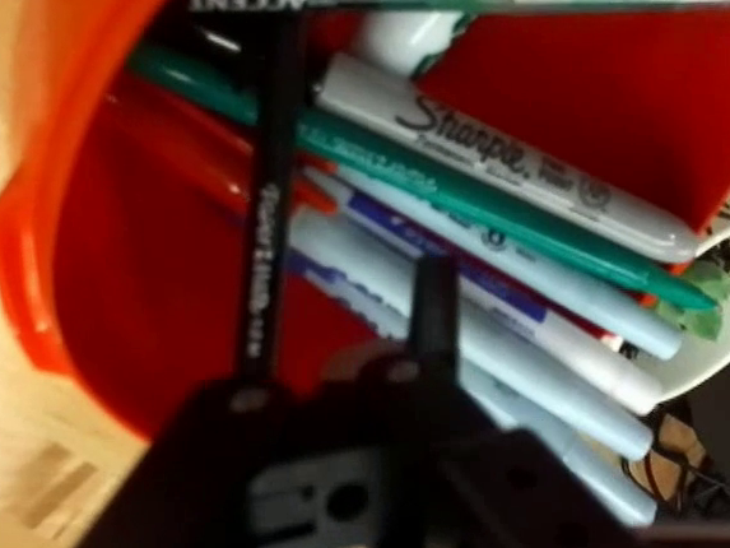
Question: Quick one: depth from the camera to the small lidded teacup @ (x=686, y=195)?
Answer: I don't see a small lidded teacup.

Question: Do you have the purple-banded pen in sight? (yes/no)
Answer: yes

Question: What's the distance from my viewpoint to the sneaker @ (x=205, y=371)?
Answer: This photo doesn't show any sneaker.

